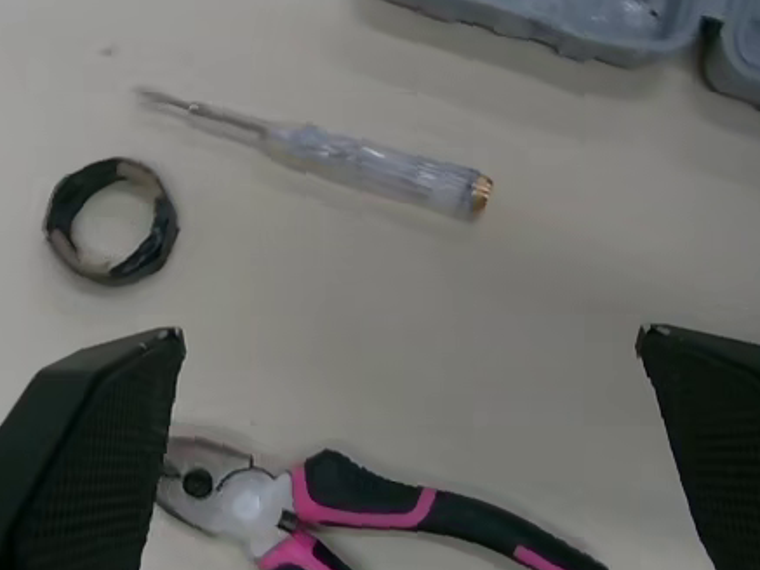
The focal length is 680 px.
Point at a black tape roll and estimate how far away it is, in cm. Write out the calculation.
Position in the image: (101, 174)
Opposite edges: (56, 251), (168, 195)
Apparent size = √((168 - 56)² + (251 - 195)²) = 125 px
True size ≈ 4.2 cm
Depth = focal length × true size / apparent size = 680 × 4.2 / 125 = 22.8 cm
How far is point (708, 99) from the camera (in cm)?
24.0
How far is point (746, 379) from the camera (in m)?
0.075
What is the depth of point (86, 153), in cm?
25.3
